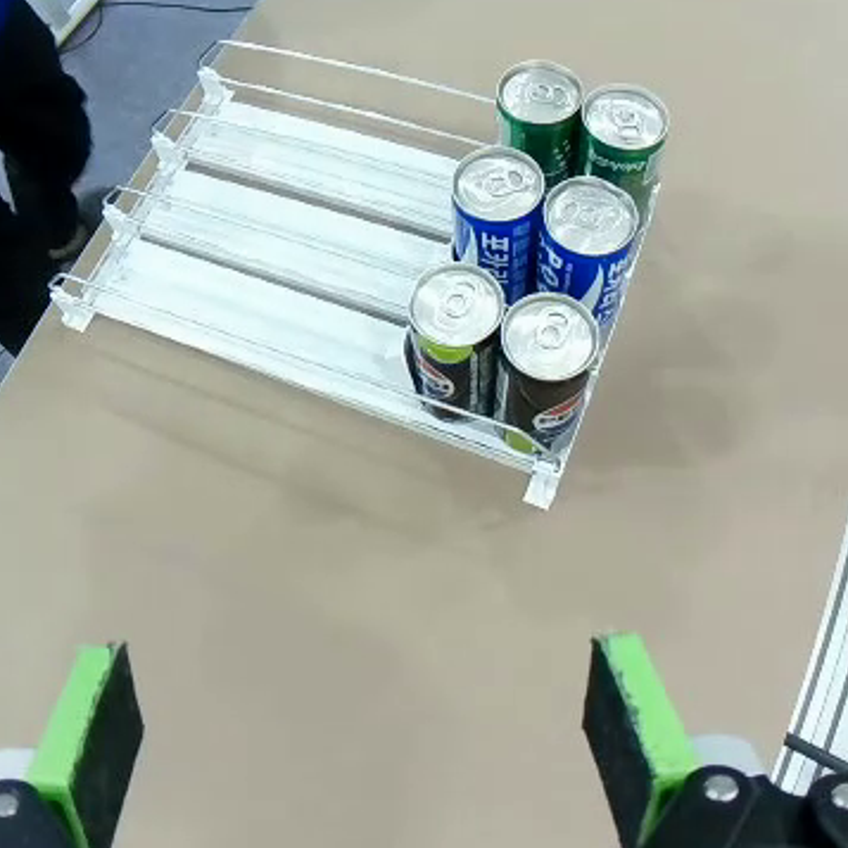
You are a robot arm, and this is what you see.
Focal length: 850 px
How much is the width of the dark can @ (547,336)? 4.7 centimetres.
Not the pixel distance, the real one: how far is the dark can @ (547,336) from the blue can @ (500,186)? 8.9 centimetres.
